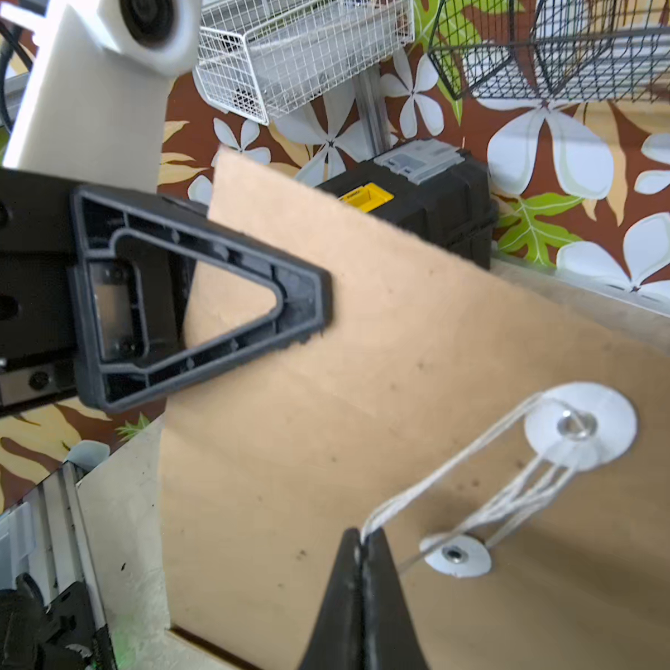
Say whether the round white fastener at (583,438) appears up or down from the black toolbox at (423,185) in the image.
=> Down
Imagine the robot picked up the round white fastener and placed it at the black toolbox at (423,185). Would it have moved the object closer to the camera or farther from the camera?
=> Farther
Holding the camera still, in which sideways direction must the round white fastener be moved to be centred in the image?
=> Left
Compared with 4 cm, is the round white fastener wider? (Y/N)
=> N
